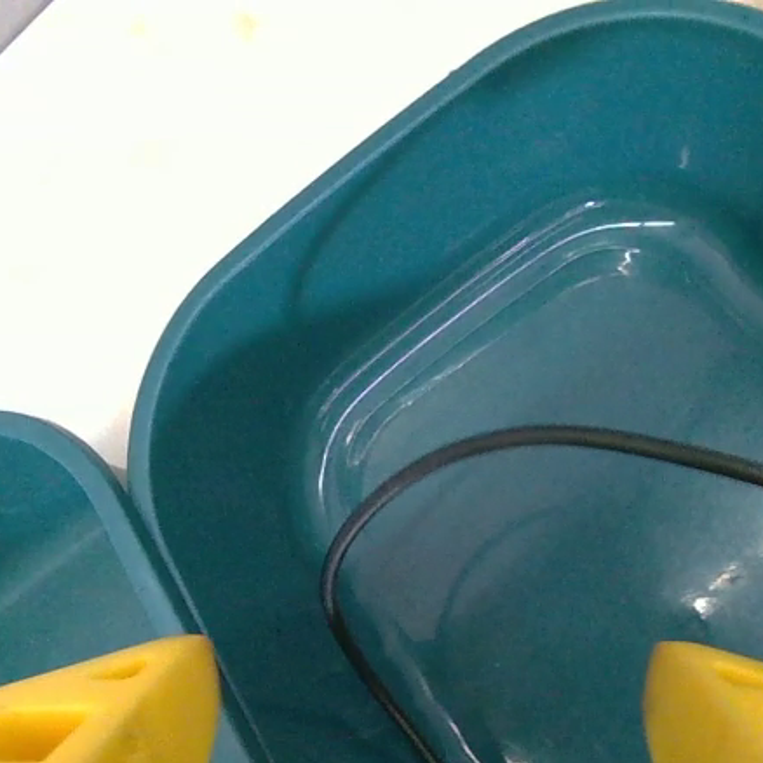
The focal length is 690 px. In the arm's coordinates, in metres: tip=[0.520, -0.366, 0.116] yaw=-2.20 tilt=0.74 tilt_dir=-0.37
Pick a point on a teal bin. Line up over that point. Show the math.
Teal bin: at (586, 236)
Where the gripper would land: (508, 641)
Gap right in the image ~ 0.026 m
Gap up in the image ~ 0.108 m
Image right, in the arm's axes = (cos(yaw), sin(yaw)) = (cos(-2.20), sin(-2.20)) = (-0.589, -0.808)
Image up, in the arm's axes = (-sin(yaw), cos(yaw)) = (0.808, -0.589)
Move = gap right * image right + gap up * image up = 0.026 * (-0.589, -0.808) + 0.108 * (0.808, -0.589) = (0.072, -0.085) m
Goal = tip + move = (0.520, -0.366) + (0.072, -0.085) = (0.592, -0.451) m
Length of the move = sqrt(0.072**2 + (-0.085)**2) = 0.111 m
Lined up already (within 0.02 m)? 0.111 >= 0.02, so no
